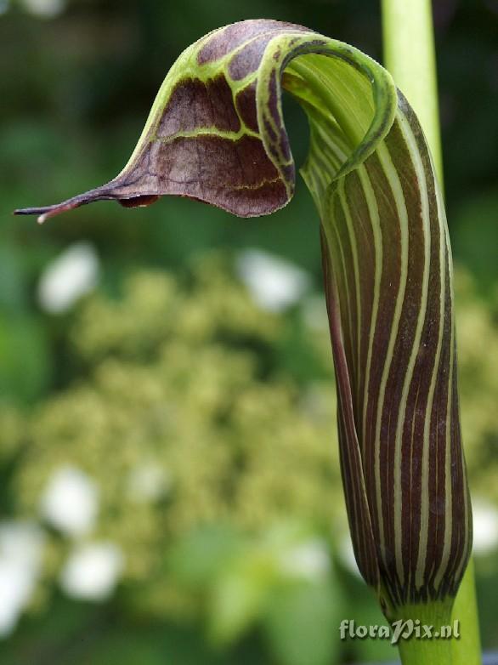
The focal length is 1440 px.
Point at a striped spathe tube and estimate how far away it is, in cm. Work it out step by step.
Location: (360, 267)
Edges: (237, 25), (454, 594)
Apparent size = sqrt((454 - 237)**2 + (594 - 25)**2) = 609 px
True size ~ 11.5 cm
Depth = focal length * true size / apparent size = 1440 * 11.5 / 609 = 27.2 cm
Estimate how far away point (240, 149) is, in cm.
25.4
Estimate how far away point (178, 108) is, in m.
0.259
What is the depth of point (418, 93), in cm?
30.0
